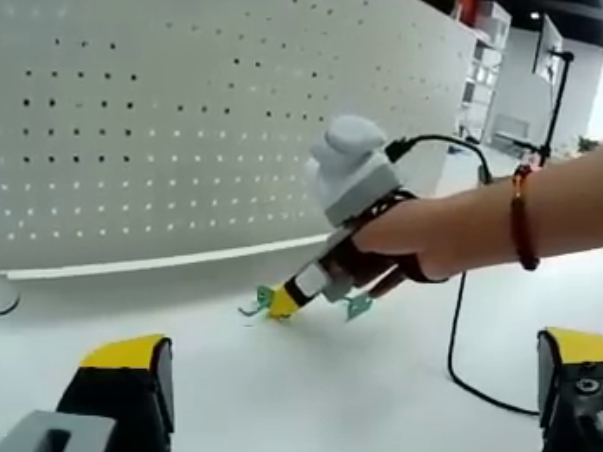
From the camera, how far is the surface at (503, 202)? approximately 8.3 in
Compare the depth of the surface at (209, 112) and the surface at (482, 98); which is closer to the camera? the surface at (209, 112)
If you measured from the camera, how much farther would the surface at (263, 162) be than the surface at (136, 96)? approximately 4.7 in
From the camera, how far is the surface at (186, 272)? approximately 16.0 in
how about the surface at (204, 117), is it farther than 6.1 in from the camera yes
